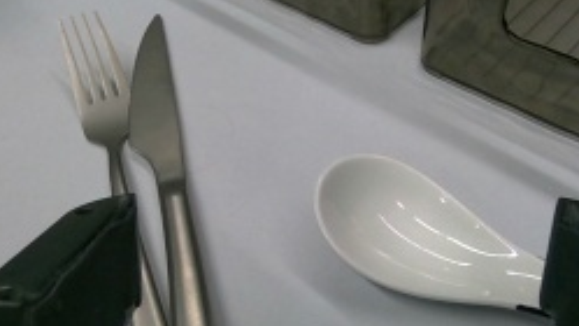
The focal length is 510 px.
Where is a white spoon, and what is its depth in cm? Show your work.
Position in the image: (422, 236)
Endpoints: (322, 177), (516, 306)
Size in pixels = sqrt((516 - 322)^2 + (306 - 177)^2) = 233 px
Actual size ≈ 6.6 cm
Depth = focal length * actual size / size in pixels = 510 * 6.6 / 233 = 14.4 cm
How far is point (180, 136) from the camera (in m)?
0.203
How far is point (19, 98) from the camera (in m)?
0.232
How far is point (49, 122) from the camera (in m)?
0.219
